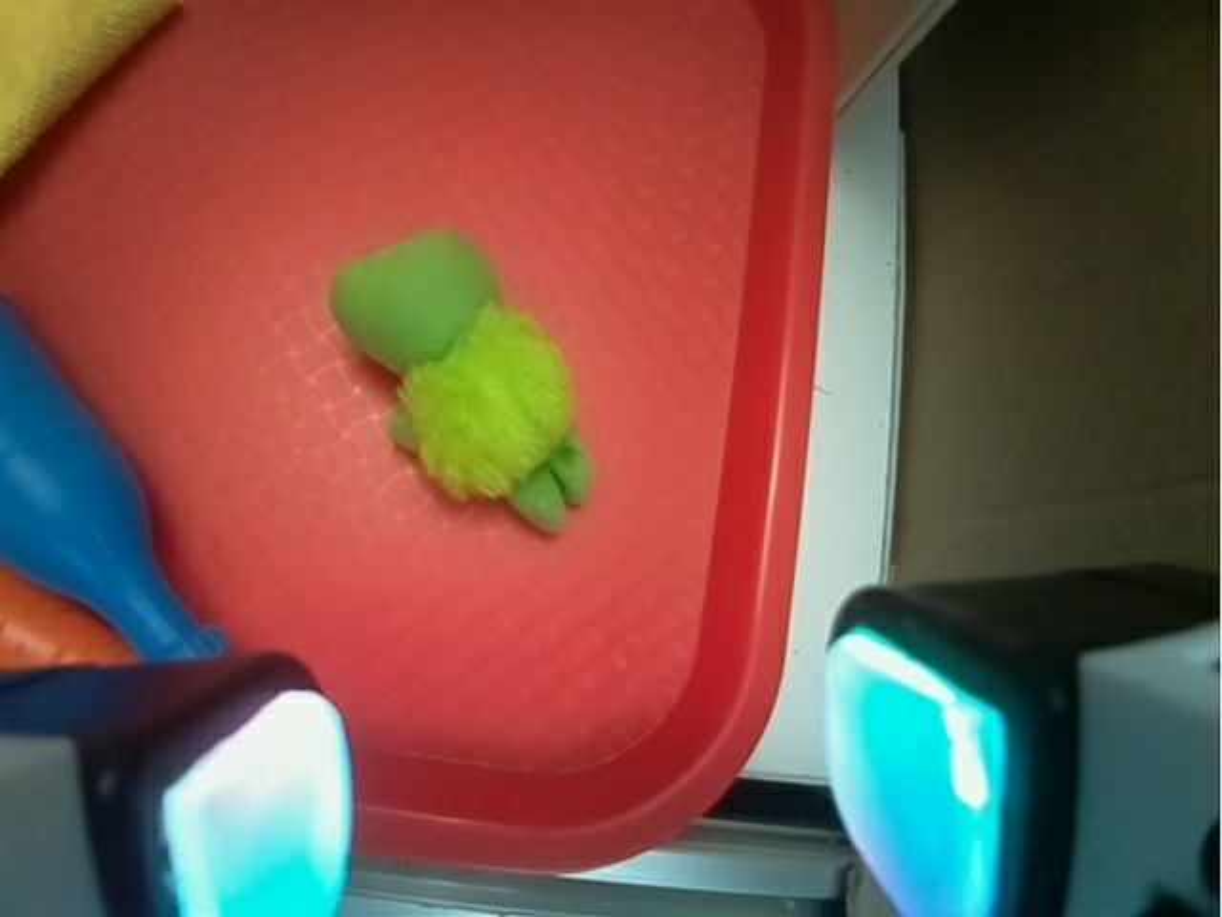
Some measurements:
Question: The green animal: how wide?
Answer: The green animal: about 43 millimetres.

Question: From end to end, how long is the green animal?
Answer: It comes to about 71 millimetres.

